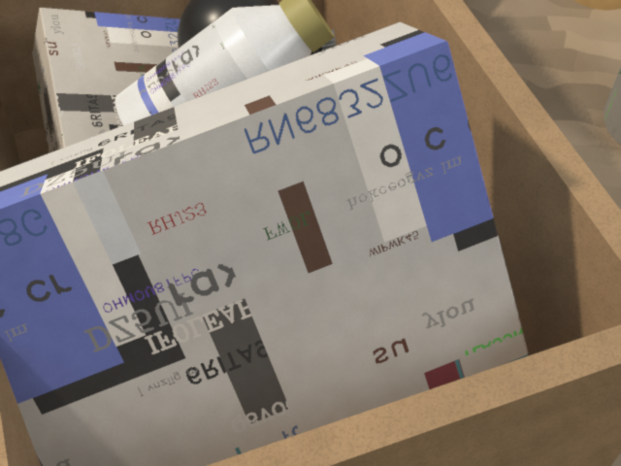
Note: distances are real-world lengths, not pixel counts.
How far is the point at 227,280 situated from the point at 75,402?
7.6 centimetres

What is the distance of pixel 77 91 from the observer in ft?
1.53

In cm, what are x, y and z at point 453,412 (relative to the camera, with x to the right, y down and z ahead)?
(4.9, 6.1, 28.2)

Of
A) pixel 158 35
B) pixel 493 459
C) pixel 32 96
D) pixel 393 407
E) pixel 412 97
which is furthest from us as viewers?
pixel 32 96

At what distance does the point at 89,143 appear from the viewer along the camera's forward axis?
0.34 meters

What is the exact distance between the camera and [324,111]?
0.30 metres

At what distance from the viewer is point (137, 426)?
33.0cm

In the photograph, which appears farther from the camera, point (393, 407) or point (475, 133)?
point (475, 133)

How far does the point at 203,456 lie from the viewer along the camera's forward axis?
341 mm

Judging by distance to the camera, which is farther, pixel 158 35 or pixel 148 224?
pixel 158 35

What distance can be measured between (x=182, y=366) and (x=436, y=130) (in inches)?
5.24

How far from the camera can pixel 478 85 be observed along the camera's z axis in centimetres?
39.5

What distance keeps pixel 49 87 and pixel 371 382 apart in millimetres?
259

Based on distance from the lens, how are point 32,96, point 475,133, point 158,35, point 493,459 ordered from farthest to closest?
point 32,96 > point 158,35 > point 475,133 > point 493,459

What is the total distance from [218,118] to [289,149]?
0.03 m

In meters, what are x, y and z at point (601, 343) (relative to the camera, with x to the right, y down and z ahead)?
(0.104, 0.039, 0.298)

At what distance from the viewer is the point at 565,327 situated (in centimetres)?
37.9

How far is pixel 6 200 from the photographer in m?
0.30

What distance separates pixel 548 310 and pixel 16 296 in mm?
236

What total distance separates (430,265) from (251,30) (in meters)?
0.15

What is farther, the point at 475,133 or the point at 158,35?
the point at 158,35

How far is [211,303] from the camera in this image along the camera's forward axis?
317 millimetres

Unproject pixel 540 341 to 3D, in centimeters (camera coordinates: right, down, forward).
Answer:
(11.3, 5.3, 40.7)
